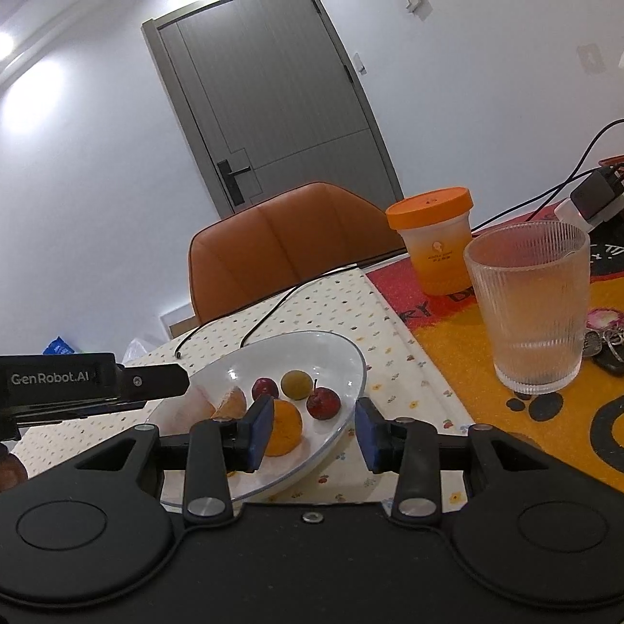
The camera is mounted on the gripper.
If you stood in front of the camera looking at it, would the orange-lidded cup be on your right?
Answer: No
After img = np.fliplr(img), which side of the orange-lidded cup is the green fruit at pixel (296, 383) on, right or left?
Answer: Right
If the photo were a map with north at the top, would the green fruit at pixel (296, 383) be north of the orange-lidded cup?
Answer: No
